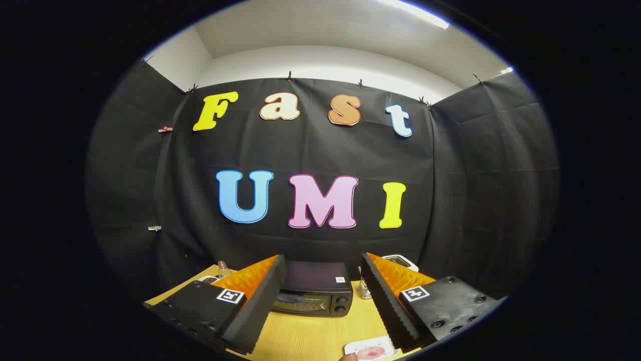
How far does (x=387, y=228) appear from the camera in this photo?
0.884 meters

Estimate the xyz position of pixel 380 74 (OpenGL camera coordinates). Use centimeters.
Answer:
(51.3, 118.2, -109.3)

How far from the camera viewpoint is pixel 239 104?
82.0 centimetres

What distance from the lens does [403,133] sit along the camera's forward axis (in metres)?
1.003

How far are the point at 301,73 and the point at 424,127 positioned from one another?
1.070 metres

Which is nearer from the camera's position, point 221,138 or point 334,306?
point 334,306

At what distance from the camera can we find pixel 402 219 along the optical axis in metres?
0.909

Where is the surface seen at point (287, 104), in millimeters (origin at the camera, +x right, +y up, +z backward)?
(-232, 586, -874)

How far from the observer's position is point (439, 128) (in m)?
1.026

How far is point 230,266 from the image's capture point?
72.7 centimetres

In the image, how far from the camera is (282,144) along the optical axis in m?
0.845

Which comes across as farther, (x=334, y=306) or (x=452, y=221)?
(x=452, y=221)

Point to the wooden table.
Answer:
(310,336)

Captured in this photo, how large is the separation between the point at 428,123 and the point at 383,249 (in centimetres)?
116.6

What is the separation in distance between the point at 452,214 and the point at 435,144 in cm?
62.9

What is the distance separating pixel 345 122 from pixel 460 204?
0.996m

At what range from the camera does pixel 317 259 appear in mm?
802
